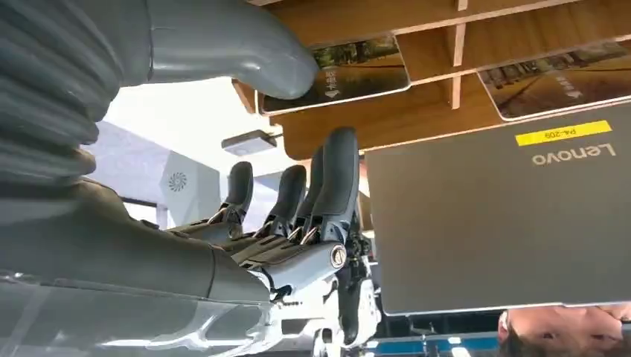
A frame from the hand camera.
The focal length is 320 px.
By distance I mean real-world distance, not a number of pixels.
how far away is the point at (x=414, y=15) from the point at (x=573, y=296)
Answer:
237 millimetres.
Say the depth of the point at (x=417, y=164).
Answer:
318 millimetres.
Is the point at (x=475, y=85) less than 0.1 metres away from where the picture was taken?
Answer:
No.
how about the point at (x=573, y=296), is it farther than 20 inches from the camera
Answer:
No.
